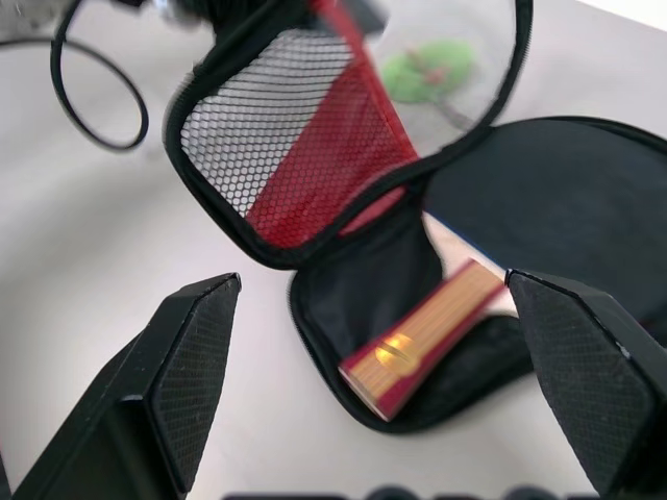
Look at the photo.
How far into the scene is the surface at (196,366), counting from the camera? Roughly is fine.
0.08 meters
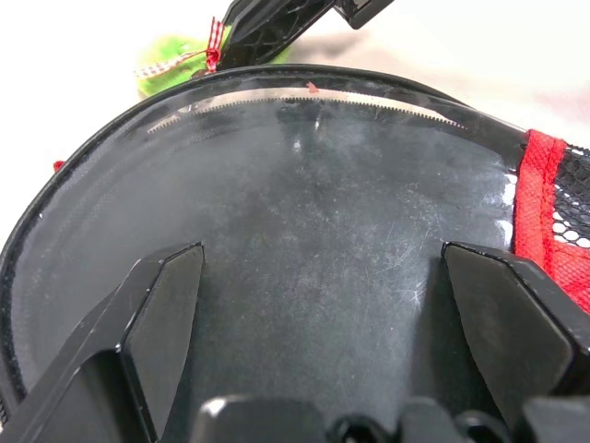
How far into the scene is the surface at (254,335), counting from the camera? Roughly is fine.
0.10 meters
